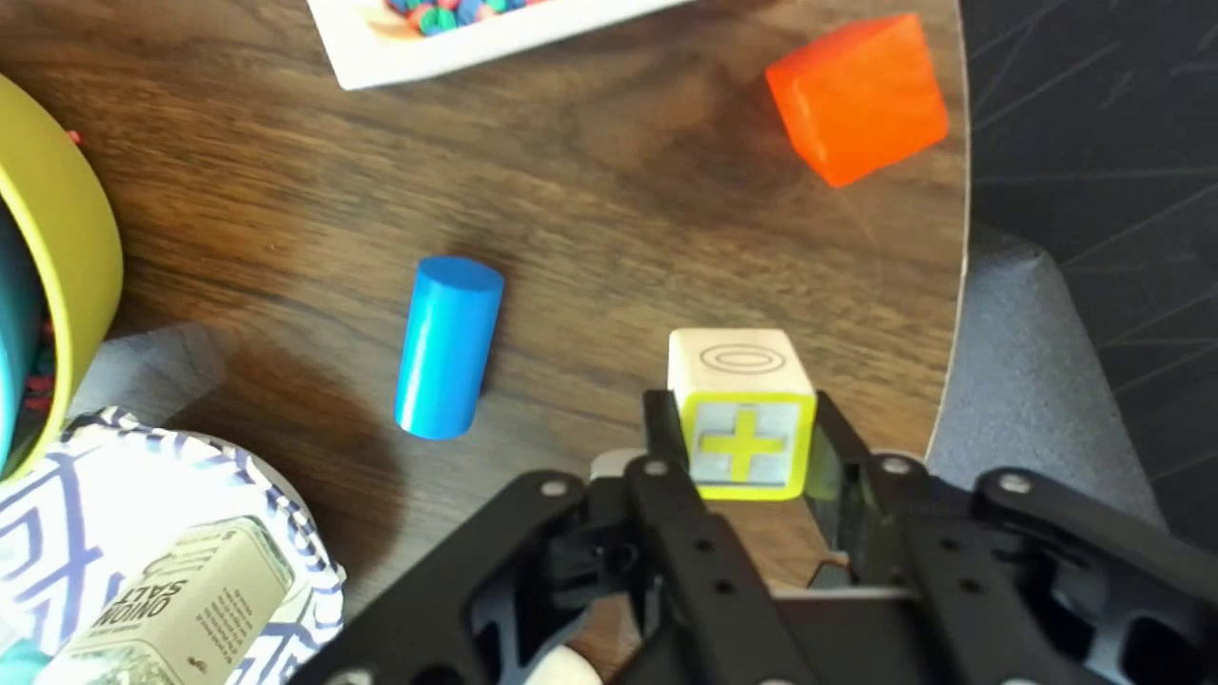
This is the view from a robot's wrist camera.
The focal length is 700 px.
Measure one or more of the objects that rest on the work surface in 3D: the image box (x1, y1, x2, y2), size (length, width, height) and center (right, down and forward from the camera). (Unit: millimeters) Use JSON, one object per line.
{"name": "blue cylinder", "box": [395, 256, 504, 440], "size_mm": [62, 29, 30], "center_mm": [-56, 0, 253]}

